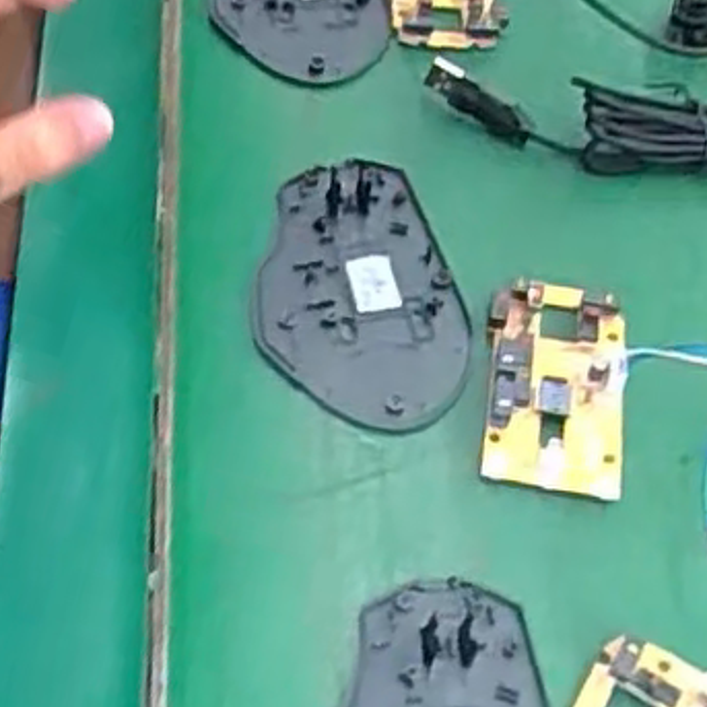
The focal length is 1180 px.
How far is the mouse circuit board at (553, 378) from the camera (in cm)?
40.1
